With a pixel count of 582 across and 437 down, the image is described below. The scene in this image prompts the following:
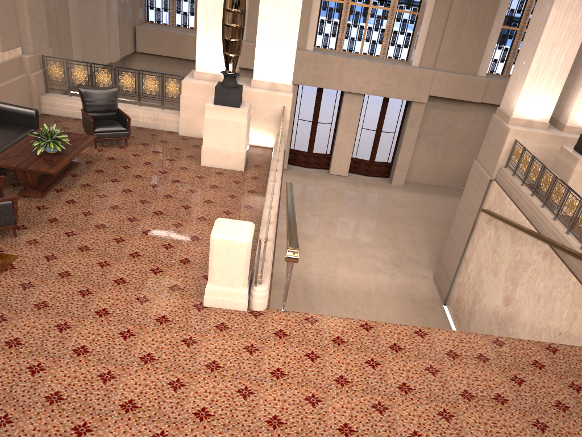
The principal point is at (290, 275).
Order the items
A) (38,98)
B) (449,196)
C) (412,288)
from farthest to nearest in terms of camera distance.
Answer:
1. (449,196)
2. (412,288)
3. (38,98)

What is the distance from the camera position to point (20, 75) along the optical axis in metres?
8.57

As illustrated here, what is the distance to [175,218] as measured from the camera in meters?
6.51

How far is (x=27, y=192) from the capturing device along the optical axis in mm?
6470

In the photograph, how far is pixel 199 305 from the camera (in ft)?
16.5

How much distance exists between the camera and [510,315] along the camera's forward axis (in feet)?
26.9

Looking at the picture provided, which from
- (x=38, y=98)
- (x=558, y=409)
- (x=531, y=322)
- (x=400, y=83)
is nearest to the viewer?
(x=558, y=409)

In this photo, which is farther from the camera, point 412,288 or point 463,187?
point 463,187

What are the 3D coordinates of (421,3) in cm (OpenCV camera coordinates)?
(382, -796, 1465)

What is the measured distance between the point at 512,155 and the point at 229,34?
553cm

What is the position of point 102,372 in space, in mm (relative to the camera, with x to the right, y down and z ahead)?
(-1550, 792, 4120)

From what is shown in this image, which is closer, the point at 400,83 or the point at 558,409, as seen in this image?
the point at 558,409

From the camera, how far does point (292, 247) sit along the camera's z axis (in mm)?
4673

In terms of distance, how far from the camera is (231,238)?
465 centimetres

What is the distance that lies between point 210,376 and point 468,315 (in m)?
7.01

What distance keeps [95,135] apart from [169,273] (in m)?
3.80

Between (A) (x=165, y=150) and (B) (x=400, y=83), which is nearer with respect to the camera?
(A) (x=165, y=150)

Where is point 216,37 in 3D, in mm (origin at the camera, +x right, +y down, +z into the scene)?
(-1278, -4067, 8559)

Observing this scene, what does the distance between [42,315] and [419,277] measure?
358 inches

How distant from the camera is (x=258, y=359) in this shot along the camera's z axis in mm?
4499

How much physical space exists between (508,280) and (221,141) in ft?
17.2

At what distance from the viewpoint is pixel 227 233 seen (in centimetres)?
468

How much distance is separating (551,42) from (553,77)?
584mm
